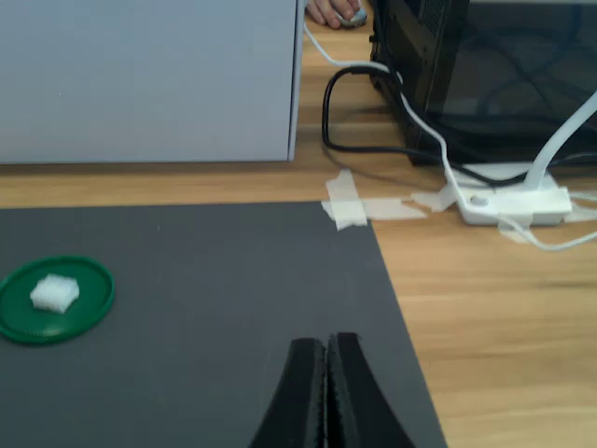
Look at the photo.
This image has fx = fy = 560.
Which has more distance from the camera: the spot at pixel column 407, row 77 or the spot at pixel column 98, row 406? spot at pixel column 407, row 77
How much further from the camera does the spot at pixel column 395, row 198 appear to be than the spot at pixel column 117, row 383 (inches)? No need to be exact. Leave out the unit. 7
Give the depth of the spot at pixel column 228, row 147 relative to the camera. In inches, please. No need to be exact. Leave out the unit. 23
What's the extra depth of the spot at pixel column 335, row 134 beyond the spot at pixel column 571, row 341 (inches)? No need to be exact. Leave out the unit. 9
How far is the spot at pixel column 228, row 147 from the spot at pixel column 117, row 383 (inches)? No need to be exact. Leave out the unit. 11
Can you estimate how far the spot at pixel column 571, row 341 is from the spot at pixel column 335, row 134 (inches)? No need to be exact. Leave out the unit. 13
